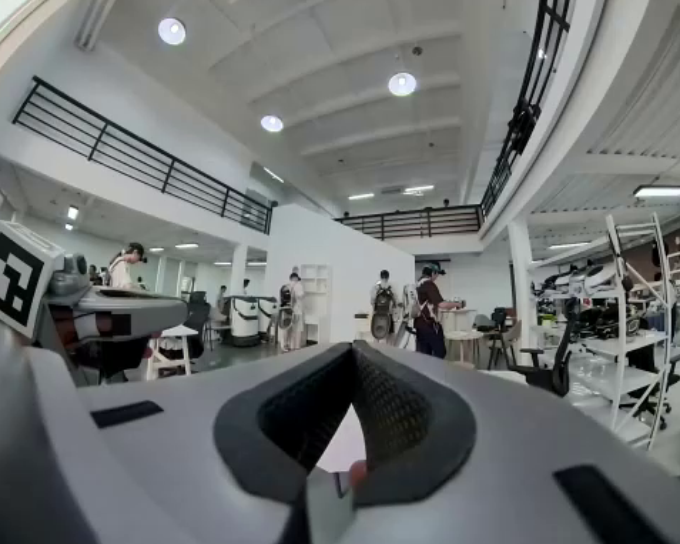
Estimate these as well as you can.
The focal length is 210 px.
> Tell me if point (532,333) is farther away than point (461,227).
no
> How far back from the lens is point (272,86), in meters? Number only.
4.19
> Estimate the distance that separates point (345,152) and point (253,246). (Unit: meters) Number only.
4.60
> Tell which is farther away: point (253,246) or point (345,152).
point (345,152)
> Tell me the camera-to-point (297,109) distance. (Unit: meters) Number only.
5.06
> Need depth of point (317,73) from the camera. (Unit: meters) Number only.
3.88
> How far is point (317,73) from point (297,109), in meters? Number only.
1.37
